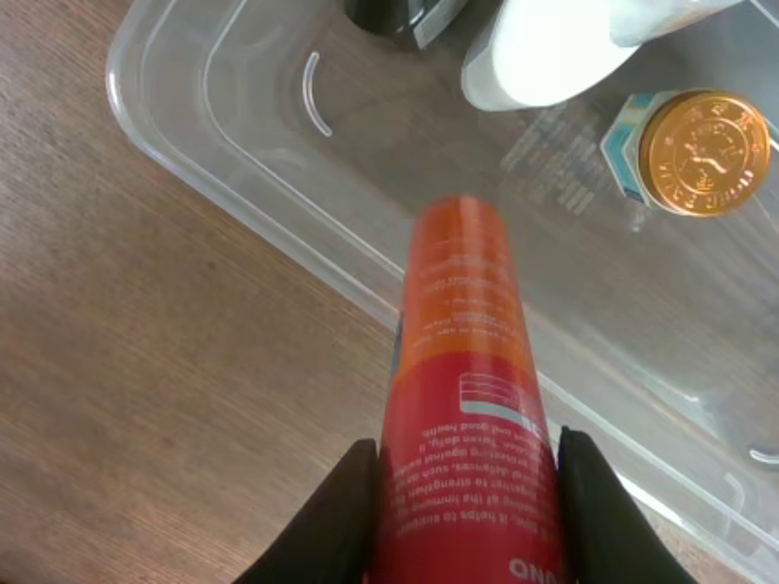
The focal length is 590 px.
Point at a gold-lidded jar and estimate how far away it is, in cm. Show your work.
Location: (706, 154)
Edges: (639, 154), (770, 154)
Span in the image = 770 - 639 = 131 px
Actual span ≈ 4.2 cm
Depth = focal length · actual span / span in the image = 590 · 4.2 / 131 = 18.9 cm
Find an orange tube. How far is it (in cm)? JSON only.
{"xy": [471, 530], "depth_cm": 6.9}
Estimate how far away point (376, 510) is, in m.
0.08
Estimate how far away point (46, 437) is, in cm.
26.2
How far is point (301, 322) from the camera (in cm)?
25.2
